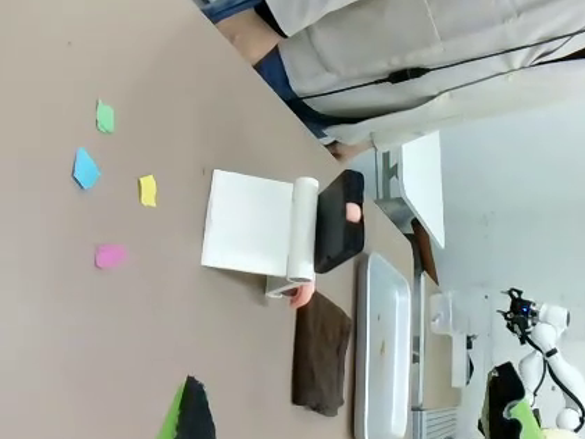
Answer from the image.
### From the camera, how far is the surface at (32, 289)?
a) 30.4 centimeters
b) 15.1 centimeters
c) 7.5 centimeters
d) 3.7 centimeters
a

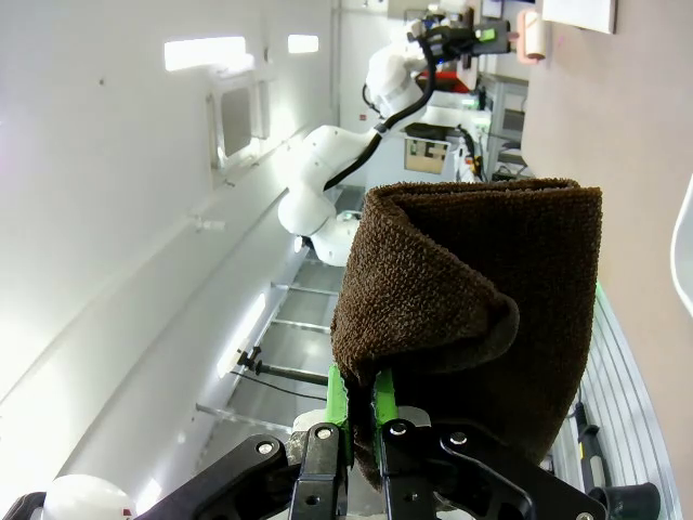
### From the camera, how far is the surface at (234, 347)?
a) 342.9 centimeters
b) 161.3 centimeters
a

